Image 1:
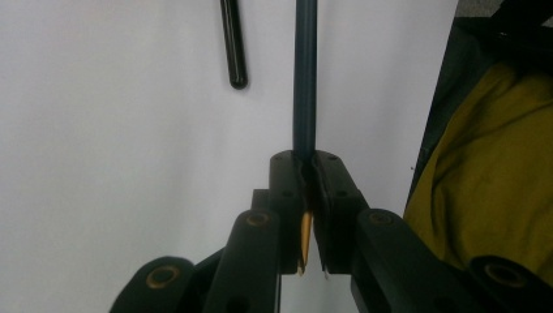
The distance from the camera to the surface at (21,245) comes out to 0.166 m.
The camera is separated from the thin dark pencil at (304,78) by 0.099 m.
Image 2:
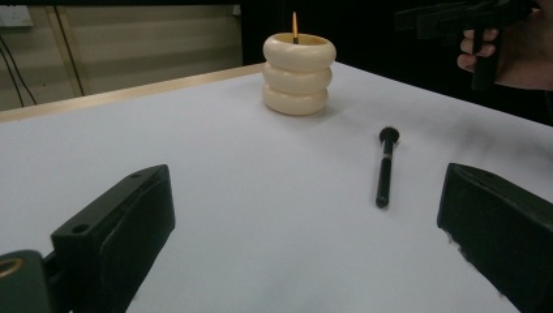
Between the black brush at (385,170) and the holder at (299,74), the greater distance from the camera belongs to the holder.
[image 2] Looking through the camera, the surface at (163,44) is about 1.507 m away.
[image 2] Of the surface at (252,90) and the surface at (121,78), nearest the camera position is the surface at (252,90).
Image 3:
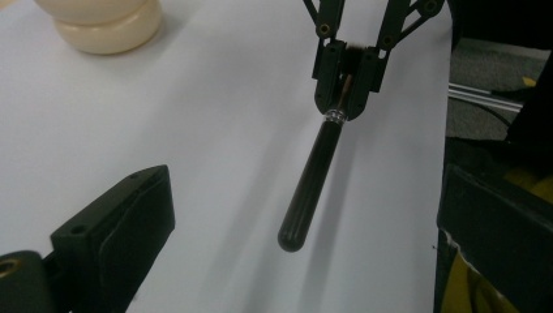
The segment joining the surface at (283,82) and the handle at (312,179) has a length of 0.152 m.
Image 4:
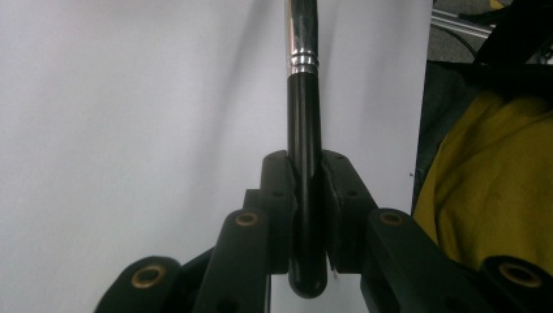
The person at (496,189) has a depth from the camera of 0.216 m.
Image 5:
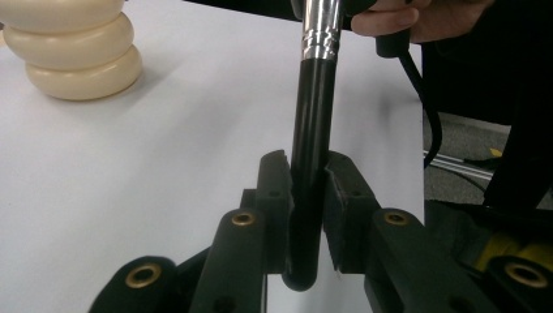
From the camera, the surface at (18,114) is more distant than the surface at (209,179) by 0.038 m.
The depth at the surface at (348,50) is 0.411 m.
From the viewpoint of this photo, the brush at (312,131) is 0.090 m away.
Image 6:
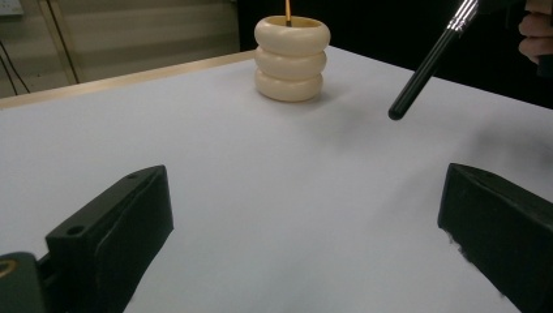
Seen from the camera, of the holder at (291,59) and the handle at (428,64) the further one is the holder.
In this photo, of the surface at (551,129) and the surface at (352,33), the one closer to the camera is the surface at (551,129).
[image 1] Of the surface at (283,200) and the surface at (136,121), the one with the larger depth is the surface at (136,121).
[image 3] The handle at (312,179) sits 0.138 m from the camera.
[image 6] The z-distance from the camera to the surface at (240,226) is 0.216 m.
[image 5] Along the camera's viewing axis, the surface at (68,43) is 0.237 m out.
